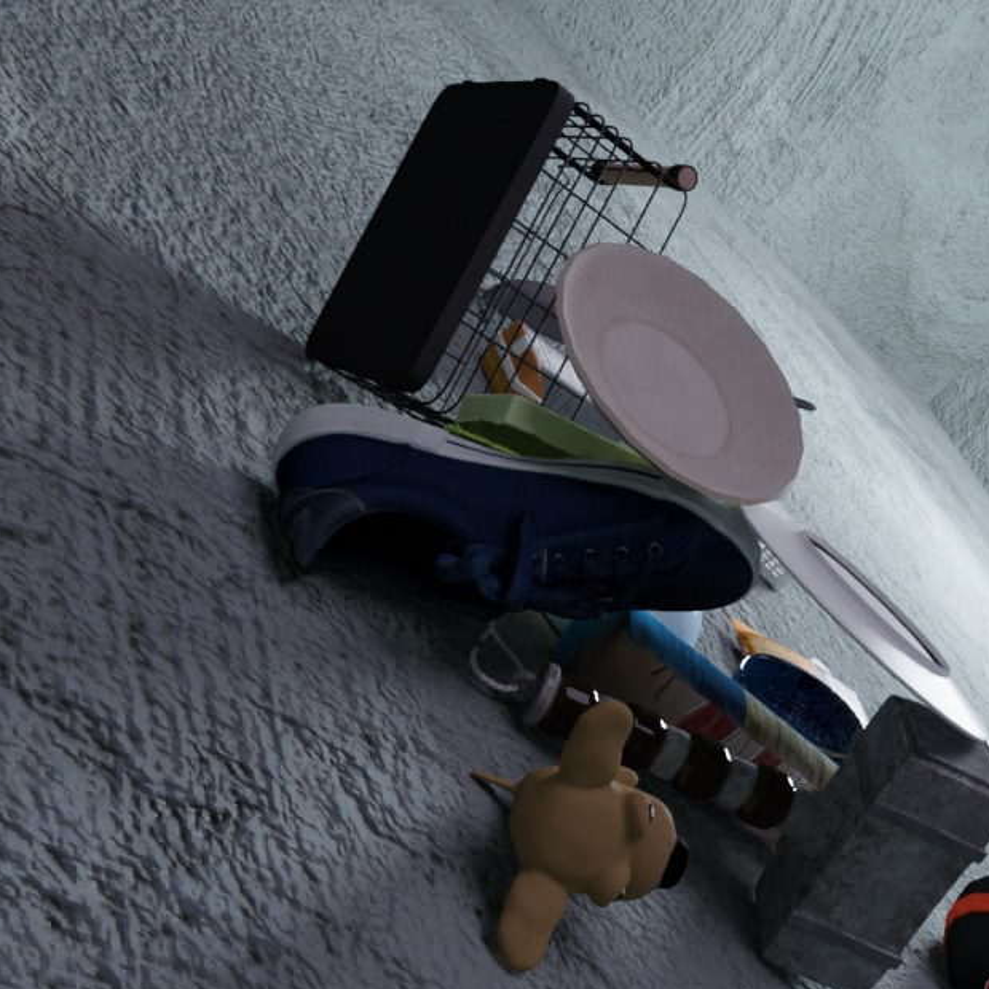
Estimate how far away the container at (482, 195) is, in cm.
95.2
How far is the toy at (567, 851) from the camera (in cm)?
73.8
